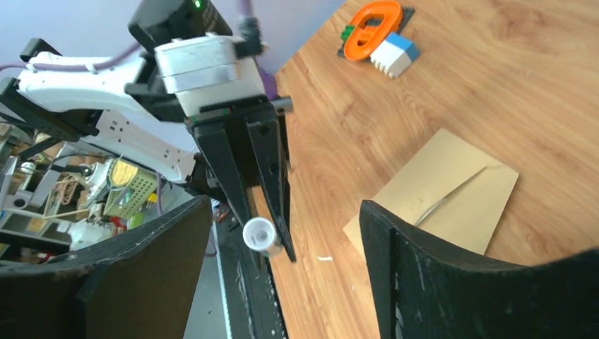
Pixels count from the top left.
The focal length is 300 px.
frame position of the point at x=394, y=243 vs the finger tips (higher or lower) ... Lower.
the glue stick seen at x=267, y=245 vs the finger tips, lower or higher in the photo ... Lower.
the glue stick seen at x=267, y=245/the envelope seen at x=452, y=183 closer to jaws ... The glue stick.
